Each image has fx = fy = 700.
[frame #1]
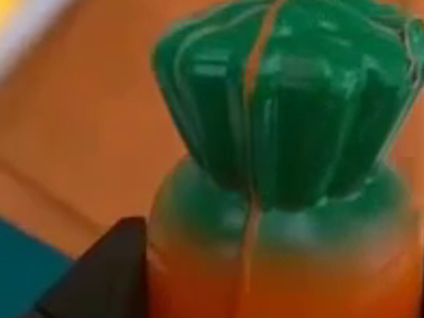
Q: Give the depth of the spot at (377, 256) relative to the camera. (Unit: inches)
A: 3.2 inches
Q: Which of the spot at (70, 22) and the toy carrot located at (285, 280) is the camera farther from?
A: the spot at (70, 22)
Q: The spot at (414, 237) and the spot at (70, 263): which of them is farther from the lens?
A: the spot at (70, 263)
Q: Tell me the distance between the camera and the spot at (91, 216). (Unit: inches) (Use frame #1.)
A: 10.1 inches
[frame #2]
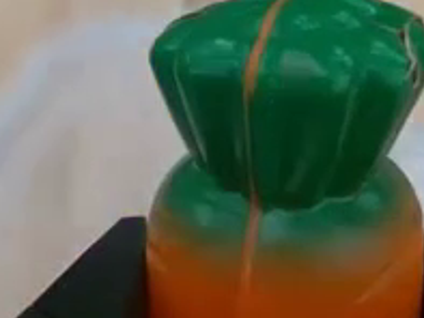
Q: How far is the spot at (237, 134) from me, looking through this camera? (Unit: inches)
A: 3.1 inches
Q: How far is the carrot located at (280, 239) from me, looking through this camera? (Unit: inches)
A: 3.2 inches
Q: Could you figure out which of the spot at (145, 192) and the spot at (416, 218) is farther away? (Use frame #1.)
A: the spot at (145, 192)
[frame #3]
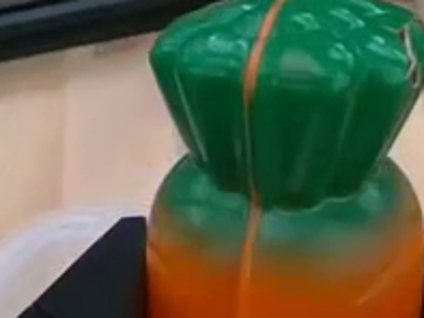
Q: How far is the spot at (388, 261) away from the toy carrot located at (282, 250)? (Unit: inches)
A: 0.5 inches
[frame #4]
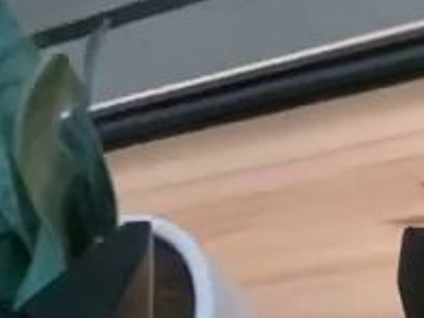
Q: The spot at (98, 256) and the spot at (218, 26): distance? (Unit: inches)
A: 63.6 inches
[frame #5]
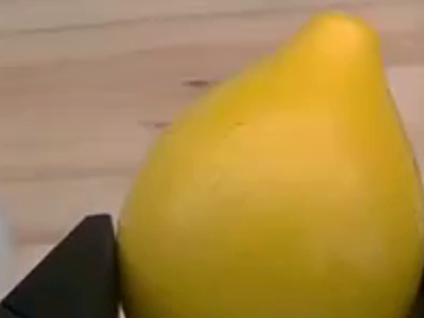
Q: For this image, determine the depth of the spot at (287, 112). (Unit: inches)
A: 3.5 inches
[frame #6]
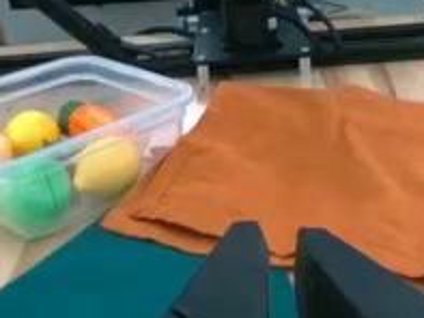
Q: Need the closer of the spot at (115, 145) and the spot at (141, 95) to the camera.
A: the spot at (115, 145)
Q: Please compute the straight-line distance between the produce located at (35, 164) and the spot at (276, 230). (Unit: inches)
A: 6.1 inches
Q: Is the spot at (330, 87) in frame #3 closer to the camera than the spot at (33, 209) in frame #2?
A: yes
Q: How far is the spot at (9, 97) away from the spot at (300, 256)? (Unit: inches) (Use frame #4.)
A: 6.9 inches
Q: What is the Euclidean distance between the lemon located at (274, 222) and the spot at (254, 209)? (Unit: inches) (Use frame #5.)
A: 0.1 inches
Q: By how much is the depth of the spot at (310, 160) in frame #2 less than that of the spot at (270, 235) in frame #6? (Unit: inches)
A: 14.2 inches
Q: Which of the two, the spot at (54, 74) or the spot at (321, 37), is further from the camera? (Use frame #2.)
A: the spot at (54, 74)
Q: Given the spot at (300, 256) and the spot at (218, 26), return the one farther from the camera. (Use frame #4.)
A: the spot at (218, 26)
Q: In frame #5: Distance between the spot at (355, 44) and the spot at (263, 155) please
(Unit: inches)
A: 0.9 inches
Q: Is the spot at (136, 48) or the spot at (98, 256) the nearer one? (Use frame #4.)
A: the spot at (98, 256)
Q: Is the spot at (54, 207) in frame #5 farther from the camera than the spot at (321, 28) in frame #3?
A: yes
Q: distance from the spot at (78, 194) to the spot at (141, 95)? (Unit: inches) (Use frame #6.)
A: 4.7 inches
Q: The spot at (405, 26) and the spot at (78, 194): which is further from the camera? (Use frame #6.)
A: the spot at (405, 26)
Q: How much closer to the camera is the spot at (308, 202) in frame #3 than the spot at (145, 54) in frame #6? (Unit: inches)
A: 26.3 inches
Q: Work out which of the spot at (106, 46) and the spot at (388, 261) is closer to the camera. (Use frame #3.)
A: the spot at (388, 261)
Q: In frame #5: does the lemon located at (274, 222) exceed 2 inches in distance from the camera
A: yes
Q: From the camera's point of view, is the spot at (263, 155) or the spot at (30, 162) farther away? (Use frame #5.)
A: the spot at (30, 162)
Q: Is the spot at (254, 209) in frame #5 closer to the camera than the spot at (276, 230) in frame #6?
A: yes
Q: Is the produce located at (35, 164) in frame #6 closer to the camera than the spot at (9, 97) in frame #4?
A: no
